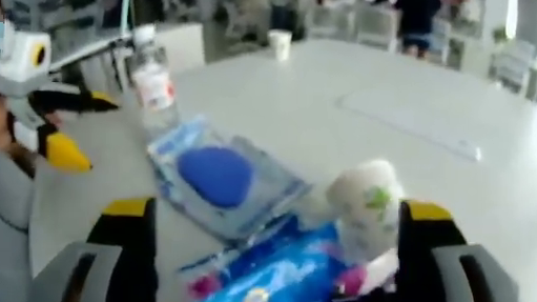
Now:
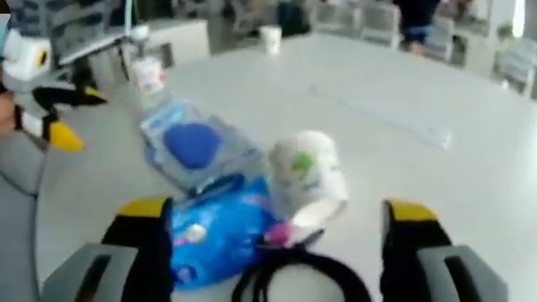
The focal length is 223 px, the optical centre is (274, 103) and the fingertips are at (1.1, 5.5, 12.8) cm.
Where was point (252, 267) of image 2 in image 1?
out of view
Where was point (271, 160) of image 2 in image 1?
[329, 195]
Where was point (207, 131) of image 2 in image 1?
[232, 157]
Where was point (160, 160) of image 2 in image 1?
[178, 197]
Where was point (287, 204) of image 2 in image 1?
[362, 249]
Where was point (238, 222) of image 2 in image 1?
[304, 277]
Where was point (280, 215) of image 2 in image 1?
[351, 260]
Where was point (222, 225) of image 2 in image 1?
[286, 284]
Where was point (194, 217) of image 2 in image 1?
[254, 284]
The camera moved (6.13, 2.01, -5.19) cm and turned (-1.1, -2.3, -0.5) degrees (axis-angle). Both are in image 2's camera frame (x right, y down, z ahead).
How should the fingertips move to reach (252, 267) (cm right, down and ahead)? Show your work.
Same point in image 1: out of view, so can't triangulate
Depth ≈ 15.0 cm
Right of the camera ≈ -1.8 cm
Down from the camera ≈ 13.9 cm
From the fingertips = (right, down, depth) − fingertips = (-1.8, 13.9, 15.0) − (1.1, 5.5, 12.8) = (-2.9, 8.4, 2.2) cm
If I closed now, would that point be between the fingertips? no
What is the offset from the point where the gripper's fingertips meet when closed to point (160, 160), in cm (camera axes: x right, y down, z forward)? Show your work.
Same point in image 1: (178, 197)
Lens distortion: too large to triangulate
Depth ≈ 27.5 cm
Right of the camera ≈ -15.9 cm
Down from the camera ≈ 8.0 cm
From the fingertips = (right, down, depth) − fingertips = (-15.9, 8.0, 27.5) − (1.1, 5.5, 12.8) = (-17.0, 2.5, 14.7) cm
If I closed now, would that point be between the fingertips? no
